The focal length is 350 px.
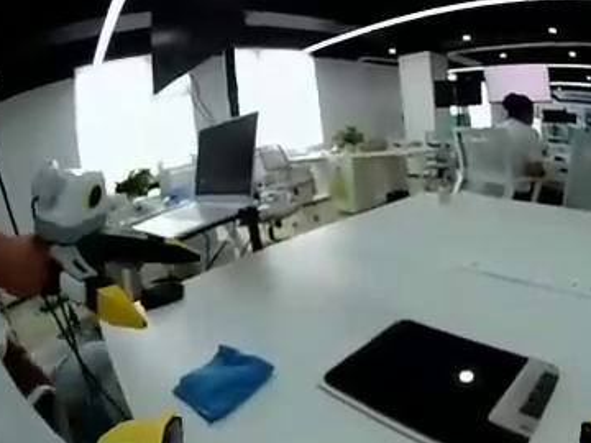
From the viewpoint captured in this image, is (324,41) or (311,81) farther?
(311,81)

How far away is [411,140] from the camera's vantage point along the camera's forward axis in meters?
5.462

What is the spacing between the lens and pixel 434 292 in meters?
0.505

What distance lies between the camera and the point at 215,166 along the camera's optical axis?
1034 mm

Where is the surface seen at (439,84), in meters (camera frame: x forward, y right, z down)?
(3.584, 1.584, -1.664)

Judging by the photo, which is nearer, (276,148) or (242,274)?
(242,274)

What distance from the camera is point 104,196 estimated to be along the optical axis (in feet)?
1.078

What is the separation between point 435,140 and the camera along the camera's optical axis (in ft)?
15.421

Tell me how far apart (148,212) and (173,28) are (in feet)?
4.456

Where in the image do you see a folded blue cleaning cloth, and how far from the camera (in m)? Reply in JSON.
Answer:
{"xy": [224, 381], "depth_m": 0.364}

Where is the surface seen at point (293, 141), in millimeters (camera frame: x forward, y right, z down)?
(5087, -63, -1187)

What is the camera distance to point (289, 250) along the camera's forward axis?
0.851 m

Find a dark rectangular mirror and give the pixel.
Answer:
(444,389)

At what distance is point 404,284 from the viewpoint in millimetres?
555

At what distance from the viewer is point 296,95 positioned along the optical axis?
5063mm

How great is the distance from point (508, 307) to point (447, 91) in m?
3.796

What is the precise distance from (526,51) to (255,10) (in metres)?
4.670

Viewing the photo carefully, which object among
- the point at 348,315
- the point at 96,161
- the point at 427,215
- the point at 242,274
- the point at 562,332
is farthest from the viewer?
the point at 96,161

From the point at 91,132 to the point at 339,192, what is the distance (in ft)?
10.281
